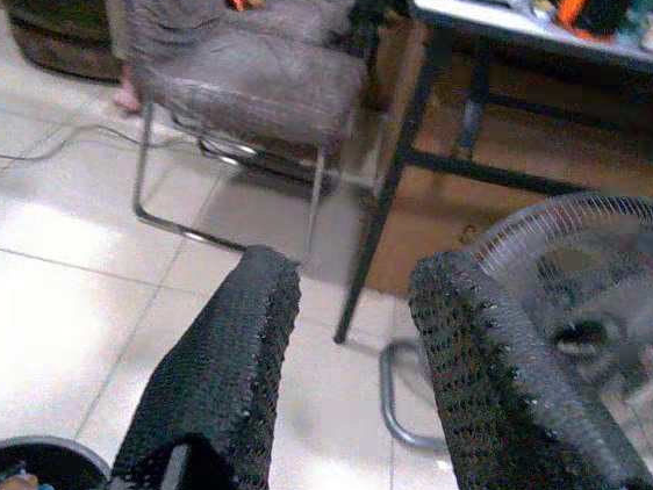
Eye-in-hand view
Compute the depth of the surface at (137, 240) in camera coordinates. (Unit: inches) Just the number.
44.0
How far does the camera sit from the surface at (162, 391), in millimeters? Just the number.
61
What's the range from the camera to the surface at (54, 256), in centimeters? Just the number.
104.2
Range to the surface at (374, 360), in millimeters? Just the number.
1004
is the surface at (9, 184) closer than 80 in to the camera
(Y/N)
Y
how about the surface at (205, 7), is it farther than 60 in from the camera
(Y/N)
N
